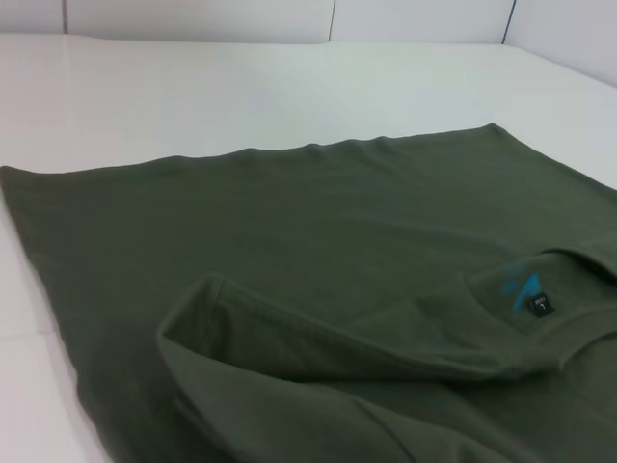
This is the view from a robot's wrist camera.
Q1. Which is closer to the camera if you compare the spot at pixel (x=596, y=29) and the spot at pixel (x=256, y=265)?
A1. spot at pixel (x=256, y=265)

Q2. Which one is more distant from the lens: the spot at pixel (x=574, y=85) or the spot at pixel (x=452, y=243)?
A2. spot at pixel (x=574, y=85)

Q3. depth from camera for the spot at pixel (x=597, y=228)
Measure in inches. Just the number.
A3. 19.3

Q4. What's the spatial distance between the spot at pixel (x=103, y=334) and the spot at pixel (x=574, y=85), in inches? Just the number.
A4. 32.4

